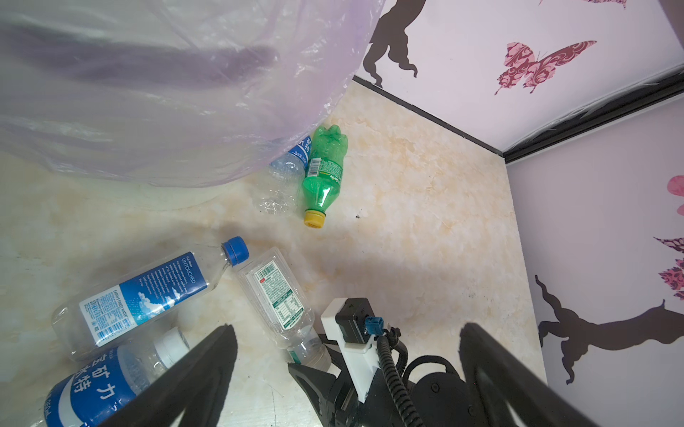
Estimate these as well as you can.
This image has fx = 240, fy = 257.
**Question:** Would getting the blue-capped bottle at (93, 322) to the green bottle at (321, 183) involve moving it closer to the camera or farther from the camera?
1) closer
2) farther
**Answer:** 2)

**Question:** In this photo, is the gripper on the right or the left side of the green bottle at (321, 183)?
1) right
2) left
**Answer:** 1)

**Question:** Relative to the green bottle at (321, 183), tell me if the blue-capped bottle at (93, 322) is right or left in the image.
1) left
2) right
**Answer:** 1)

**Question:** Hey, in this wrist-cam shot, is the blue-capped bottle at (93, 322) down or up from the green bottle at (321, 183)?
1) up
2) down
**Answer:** 2)

